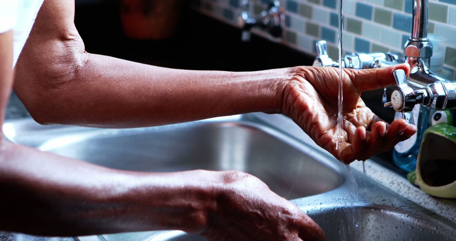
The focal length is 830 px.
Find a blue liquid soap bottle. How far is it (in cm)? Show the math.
Location: (412, 143)
Edges: (402, 168), (423, 106)
Size in pixels = √((423 - 402)² + (168 - 106)²) = 65 px
Actual size ≈ 8.0 cm
Depth = focal length · actual size / size in pixels = 830 · 8.0 / 65 = 102.2 cm
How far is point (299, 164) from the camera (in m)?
1.136
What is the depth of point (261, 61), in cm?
138.3
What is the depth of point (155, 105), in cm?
97.3
